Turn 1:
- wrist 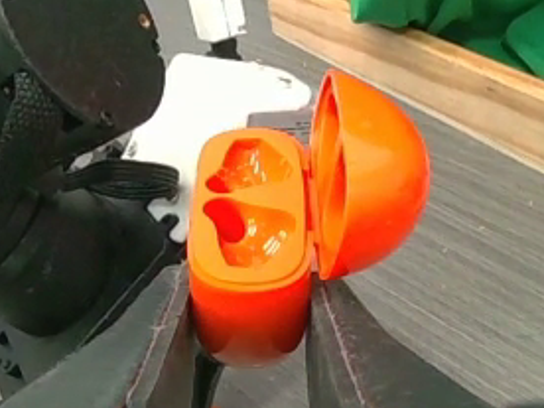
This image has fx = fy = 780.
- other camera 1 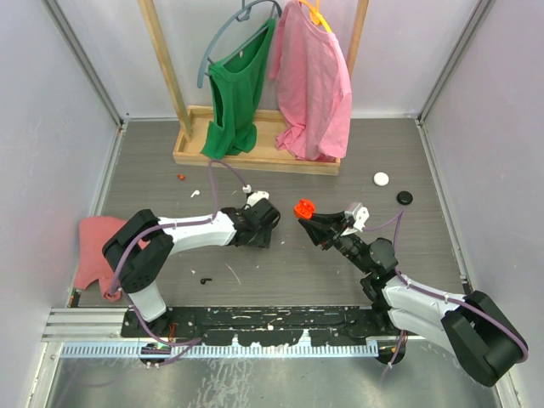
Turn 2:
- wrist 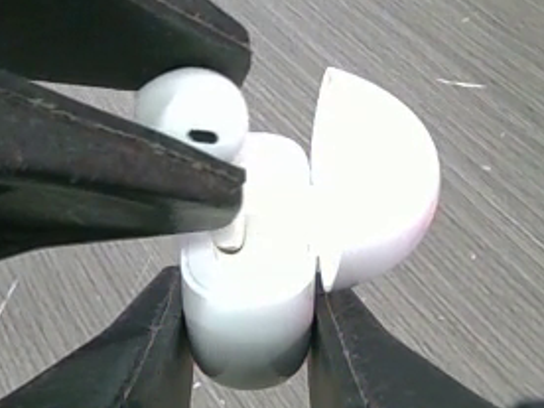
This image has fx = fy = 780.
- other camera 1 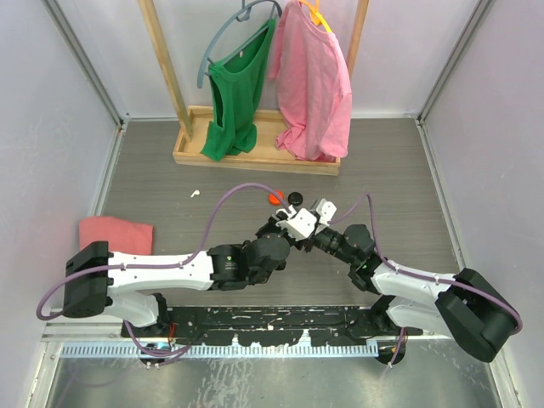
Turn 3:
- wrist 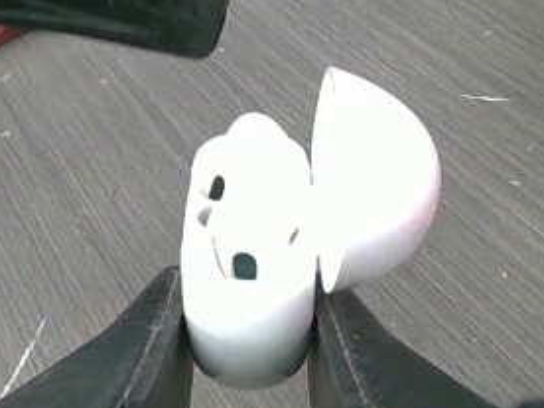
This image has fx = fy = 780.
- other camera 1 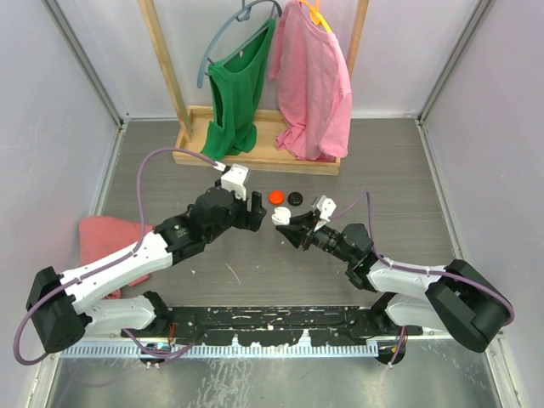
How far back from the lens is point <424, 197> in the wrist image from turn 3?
Approximately 11 centimetres.
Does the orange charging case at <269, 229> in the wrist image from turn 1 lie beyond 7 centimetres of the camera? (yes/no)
Yes.
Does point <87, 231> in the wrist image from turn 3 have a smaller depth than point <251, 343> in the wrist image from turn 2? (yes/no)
No.
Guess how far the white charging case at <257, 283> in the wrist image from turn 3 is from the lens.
Approximately 11 centimetres.
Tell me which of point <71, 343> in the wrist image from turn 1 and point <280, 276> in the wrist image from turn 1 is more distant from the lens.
Point <71, 343> in the wrist image from turn 1.
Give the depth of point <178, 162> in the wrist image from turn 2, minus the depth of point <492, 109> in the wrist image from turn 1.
-38 centimetres.
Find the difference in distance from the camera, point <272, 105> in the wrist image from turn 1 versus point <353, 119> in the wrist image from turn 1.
Approximately 14 centimetres.
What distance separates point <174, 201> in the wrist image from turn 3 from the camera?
Approximately 39 centimetres.
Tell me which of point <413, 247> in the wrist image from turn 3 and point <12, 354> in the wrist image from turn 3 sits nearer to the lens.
Point <413, 247> in the wrist image from turn 3.
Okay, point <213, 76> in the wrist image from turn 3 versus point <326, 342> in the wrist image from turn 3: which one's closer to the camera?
Point <326, 342> in the wrist image from turn 3.
